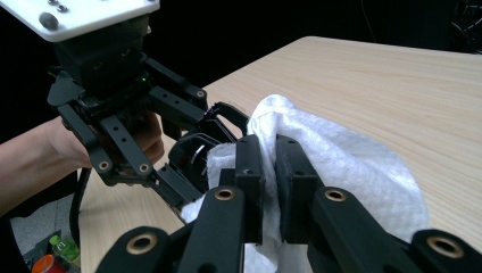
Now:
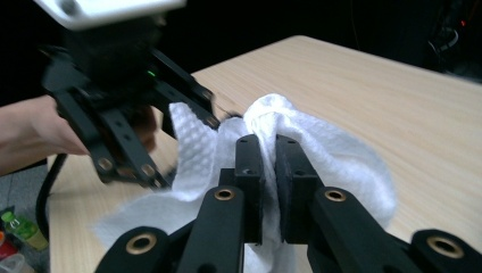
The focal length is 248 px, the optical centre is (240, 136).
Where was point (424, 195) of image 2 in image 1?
[447, 180]
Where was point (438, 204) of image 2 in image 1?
[463, 188]
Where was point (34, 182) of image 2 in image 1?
hidden
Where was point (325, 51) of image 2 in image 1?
[333, 48]
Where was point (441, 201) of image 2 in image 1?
[467, 185]
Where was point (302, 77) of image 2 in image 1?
[311, 76]
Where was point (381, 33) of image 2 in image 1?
[397, 22]
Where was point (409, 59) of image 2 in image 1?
[433, 44]
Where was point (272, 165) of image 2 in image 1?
moved
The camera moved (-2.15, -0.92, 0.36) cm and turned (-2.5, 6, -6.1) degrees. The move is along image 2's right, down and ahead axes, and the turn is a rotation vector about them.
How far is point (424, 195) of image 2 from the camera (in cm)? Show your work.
Same point in image 1: (447, 180)
Lens distortion: small
With the camera's turn undone = (447, 180) rotated by (2.5, -6, 6.1) degrees = (400, 185)
Shift in x = 400 - 424 = -24 px
Pixels from centre = 400 - 240 = 160 px
Depth = (focal length * move right - pixels from centre * move ahead) / shift = (248 * (-2.15) - 160 * 0.36) / (-24) = (-533.2 - 57.6) / (-24) = -590.8 / (-24) = 24.6 cm
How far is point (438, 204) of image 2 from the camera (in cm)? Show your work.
Same point in image 1: (463, 188)
Lens distortion: small
With the camera's turn undone = (463, 188) rotated by (2.5, -6, 6.1) degrees = (413, 193)
Shift in x = 413 - 438 = -25 px
Pixels from centre = 413 - 240 = 173 px
Depth = (focal length * move right - pixels from centre * move ahead) / shift = (248 * (-2.15) - 173 * 0.36) / (-25) = (-533.2 - 62.28) / (-25) = -595.48 / (-25) = 23.8 cm
